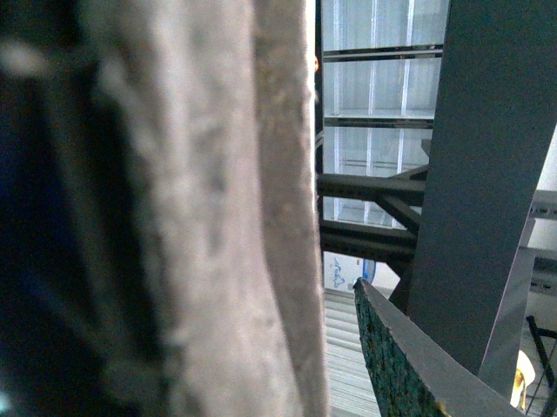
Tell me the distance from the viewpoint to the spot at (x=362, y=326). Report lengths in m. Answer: 0.096 m.
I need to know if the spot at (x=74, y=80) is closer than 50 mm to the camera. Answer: Nope.
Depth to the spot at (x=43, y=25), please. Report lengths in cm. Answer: 6.2 cm.
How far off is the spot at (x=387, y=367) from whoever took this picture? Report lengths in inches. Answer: 3.2 in.
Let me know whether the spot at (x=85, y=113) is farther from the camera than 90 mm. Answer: Nope.
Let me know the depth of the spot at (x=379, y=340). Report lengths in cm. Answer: 8.3 cm.
